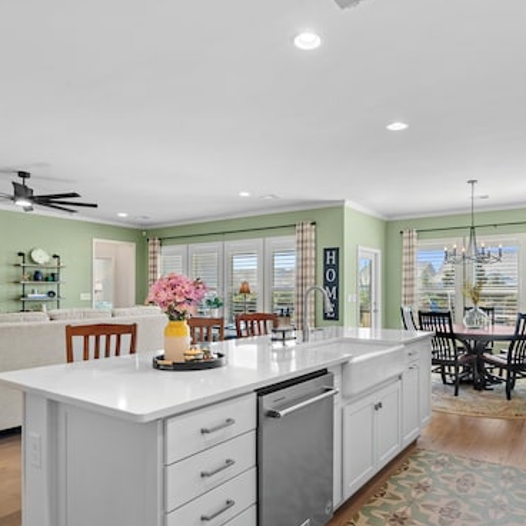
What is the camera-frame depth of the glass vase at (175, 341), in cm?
212.5
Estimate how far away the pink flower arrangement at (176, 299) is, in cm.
215.6
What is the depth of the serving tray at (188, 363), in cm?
206.2
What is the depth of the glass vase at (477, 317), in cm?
582.4
